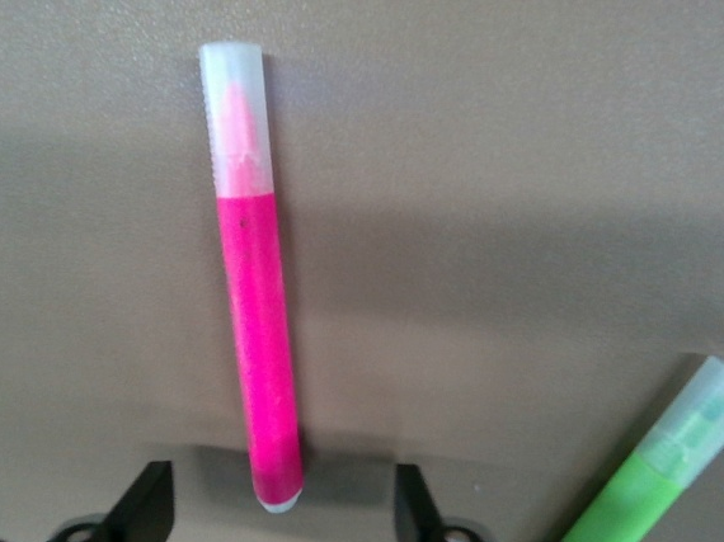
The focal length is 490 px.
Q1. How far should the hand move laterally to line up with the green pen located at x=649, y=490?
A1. Something like 4.2 inches to the right.

